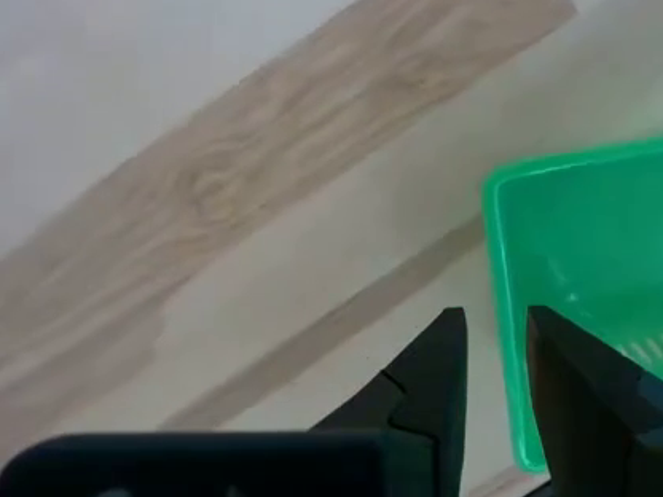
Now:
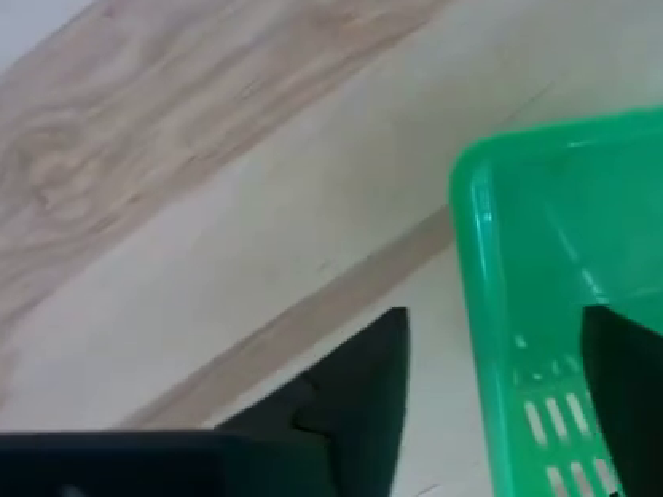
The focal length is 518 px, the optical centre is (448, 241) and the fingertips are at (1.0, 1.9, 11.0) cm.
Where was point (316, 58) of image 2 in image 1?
[396, 108]
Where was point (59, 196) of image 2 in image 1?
[212, 204]
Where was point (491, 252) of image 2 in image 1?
[512, 246]
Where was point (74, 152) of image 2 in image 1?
[227, 172]
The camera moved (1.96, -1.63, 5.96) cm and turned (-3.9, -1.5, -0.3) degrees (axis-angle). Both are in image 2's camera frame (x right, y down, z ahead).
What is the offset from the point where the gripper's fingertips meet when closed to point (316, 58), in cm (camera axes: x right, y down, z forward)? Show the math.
Match in image 1: (396, 108)
Lens distortion: small
With the camera's turn undone = (396, 108) rotated by (3.9, 1.5, 0.3) degrees = (410, 70)
Disparity in x = 410 − 316 = 94 px
Pixels from centre = 410 − 448 = -38 px
Depth = (focal length × move right − pixels from centre × move ahead) / disparity = (518 × 1.96 − (-38) × 5.96) / 94 = (1015.28 − (-226.48)) / 94 = 1241.76 / 94 = 13.2 cm
Right of the camera = (x − centre x) × depth / focal length = (316 − 448) × 13.2 / 518 = -3.4 cm
Down from the camera = (y − centre y) × depth / focal length = (58 − 241) × 13.2 / 518 = -4.7 cm
Offset = (right, down, depth) − fingertips = (-3.4, -4.7, 13.2) − (1.0, 1.9, 11.0) = (-4.4, -6.6, 2.2) cm
Would the fingertips close on that exact spot? no
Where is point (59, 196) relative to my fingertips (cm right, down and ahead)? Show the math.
Match in image 1: (212, 204)
Lens distortion: small
With the camera's turn undone = (212, 204) rotated by (3.9, 1.5, 0.3) degrees = (227, 168)
Disparity in x = 227 − 59 = 168 px
Pixels from centre = 227 − 448 = -221 px
Depth = (focal length × move right − pixels from centre × move ahead) / disparity = (518 × 1.96 − (-221) × 5.96) / 168 = (1015.28 − (-1317.16)) / 168 = 2332.44 / 168 = 13.9 cm
Right of the camera ≈ -10.6 cm
Down from the camera ≈ -1.2 cm
Offset = (right, down, depth) − fingertips = (-10.6, -1.2, 13.9) − (1.0, 1.9, 11.0) = (-11.6, -3.1, 2.9) cm
Would the fingertips close on that exact spot? no
